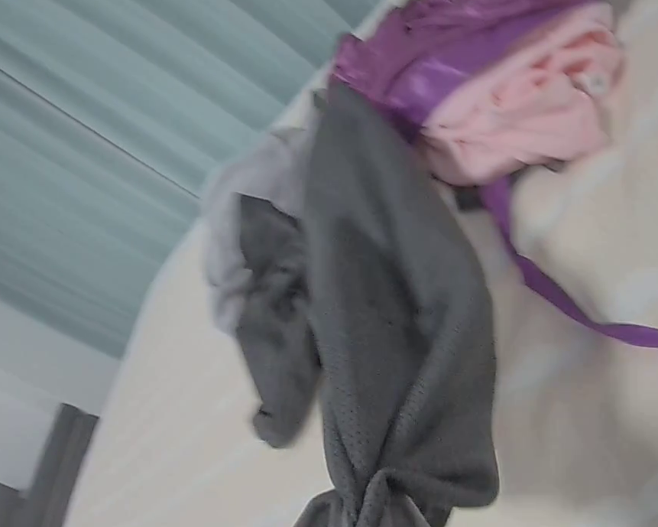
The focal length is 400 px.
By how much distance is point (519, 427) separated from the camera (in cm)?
15.8

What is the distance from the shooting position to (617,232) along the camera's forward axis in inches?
6.44

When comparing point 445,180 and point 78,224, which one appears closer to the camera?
point 445,180

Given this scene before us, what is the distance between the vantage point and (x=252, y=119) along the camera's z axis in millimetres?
1549

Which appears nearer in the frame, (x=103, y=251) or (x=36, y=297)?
(x=103, y=251)

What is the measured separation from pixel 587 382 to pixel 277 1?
150.1cm

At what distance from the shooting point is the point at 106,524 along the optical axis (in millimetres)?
593

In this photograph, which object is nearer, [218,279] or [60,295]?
[218,279]

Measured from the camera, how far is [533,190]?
22.2 centimetres

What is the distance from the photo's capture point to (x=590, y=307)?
0.16 metres

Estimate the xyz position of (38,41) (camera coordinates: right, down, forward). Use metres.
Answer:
(-1.169, -0.902, 1.277)

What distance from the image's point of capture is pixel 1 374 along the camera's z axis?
2088 mm

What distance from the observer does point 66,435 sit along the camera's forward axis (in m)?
2.17

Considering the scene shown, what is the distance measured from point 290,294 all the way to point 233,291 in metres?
0.12

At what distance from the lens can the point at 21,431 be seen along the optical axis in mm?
2174

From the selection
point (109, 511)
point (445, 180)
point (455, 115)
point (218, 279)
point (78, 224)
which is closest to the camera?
point (455, 115)

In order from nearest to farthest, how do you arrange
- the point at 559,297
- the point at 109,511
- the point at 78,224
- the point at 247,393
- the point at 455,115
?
the point at 559,297, the point at 455,115, the point at 247,393, the point at 109,511, the point at 78,224

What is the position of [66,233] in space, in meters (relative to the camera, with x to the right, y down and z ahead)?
(-1.409, -0.175, 1.918)

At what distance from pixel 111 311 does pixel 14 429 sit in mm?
1132

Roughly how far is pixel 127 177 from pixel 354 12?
1.20 metres

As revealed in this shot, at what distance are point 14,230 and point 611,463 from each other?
8.546 feet

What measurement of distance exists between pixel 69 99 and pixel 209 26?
697 millimetres

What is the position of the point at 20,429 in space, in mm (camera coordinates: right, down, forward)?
(-2134, 1091, 2174)
